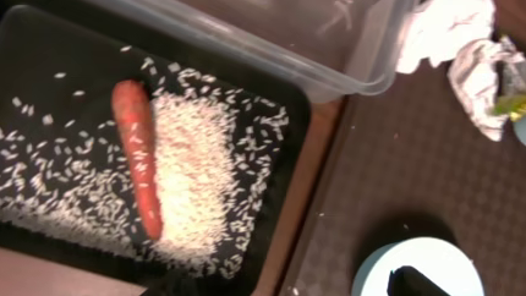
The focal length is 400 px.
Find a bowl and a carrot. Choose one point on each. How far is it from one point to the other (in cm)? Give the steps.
Bowl: at (428, 255), depth ≈ 36.8 cm
Carrot: at (130, 96), depth ≈ 30.8 cm
Gap across the image ≈ 28.9 cm
Depth gap = 36.8 − 30.8 = 6.0 cm
Straight-line distance = √(gap across the image² + depth gap²) = √(28.9² + 6.0²) = 29.5 cm
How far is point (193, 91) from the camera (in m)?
0.35
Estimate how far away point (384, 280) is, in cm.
36.2
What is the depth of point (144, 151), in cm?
30.9
